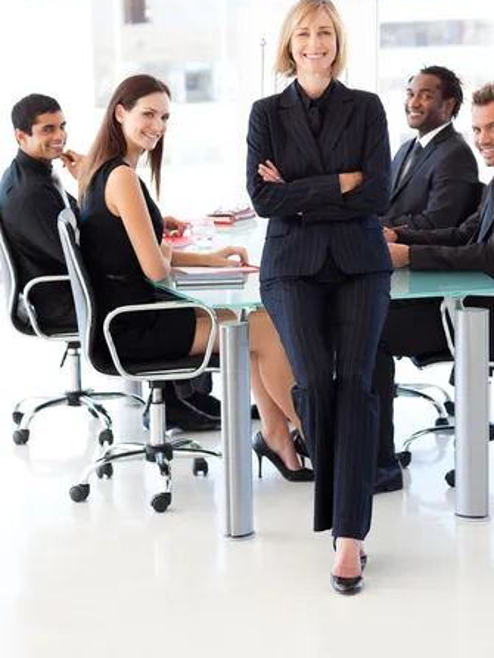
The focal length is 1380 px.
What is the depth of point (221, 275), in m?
4.535
